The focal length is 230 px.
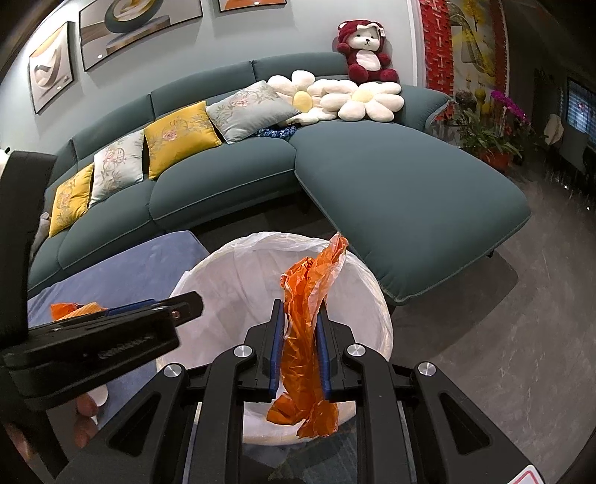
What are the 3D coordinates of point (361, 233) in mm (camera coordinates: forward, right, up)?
(561, 154, 42)

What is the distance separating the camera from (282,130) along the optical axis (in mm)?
1075

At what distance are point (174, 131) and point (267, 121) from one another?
51.5 centimetres

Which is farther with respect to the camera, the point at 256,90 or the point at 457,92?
the point at 457,92

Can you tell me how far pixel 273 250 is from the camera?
305 millimetres

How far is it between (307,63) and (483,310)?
175.8cm

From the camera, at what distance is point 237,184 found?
3.023 ft

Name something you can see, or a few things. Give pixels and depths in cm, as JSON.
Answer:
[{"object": "crinkled orange plastic wrapper", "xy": [304, 335], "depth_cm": 10.7}]

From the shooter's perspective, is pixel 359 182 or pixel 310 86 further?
pixel 310 86

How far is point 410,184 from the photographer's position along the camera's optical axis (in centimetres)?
60.5

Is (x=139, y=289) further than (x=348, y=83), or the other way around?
(x=348, y=83)

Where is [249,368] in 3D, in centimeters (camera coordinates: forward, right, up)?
(7.3, -1.8, -4.2)

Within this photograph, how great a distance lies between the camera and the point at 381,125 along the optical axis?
1014mm

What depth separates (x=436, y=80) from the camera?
1.127 m

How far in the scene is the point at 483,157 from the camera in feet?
3.678

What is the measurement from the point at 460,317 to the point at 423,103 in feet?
3.709

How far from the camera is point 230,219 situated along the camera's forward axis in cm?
125.1

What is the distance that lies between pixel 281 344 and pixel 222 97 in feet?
5.069
